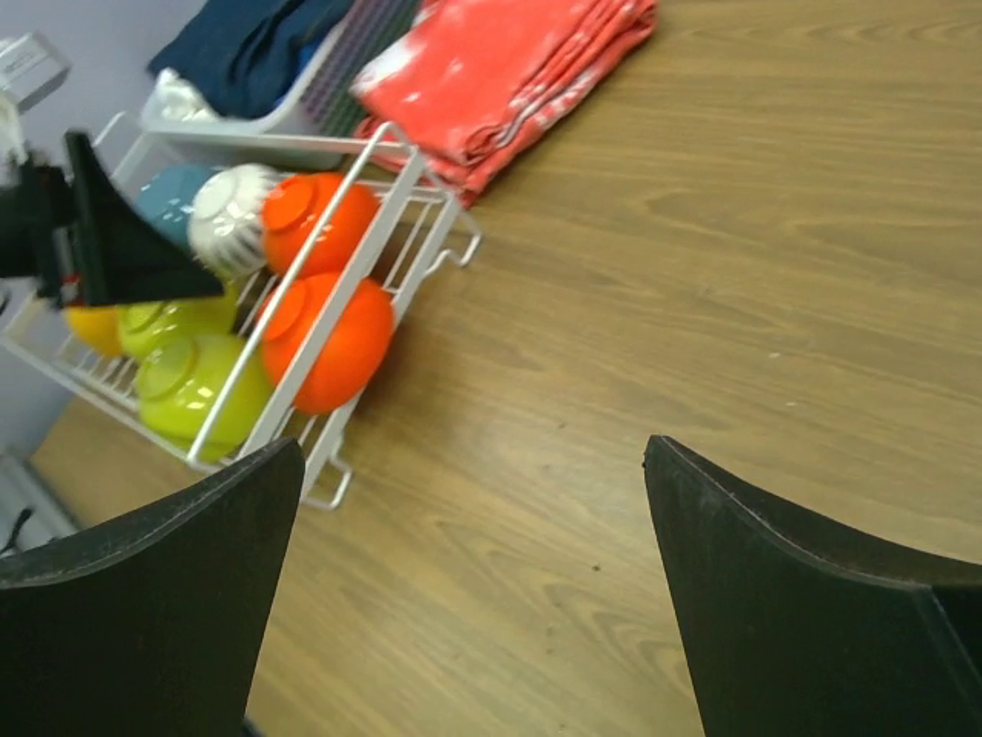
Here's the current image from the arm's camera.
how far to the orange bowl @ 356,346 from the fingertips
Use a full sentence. Measured from the fingertips, the orange bowl @ 356,346 is 11 in away.
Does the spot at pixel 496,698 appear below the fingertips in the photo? Yes.
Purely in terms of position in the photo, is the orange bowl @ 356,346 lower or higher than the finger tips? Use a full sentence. In the photo, the orange bowl @ 356,346 appears higher than the finger tips.
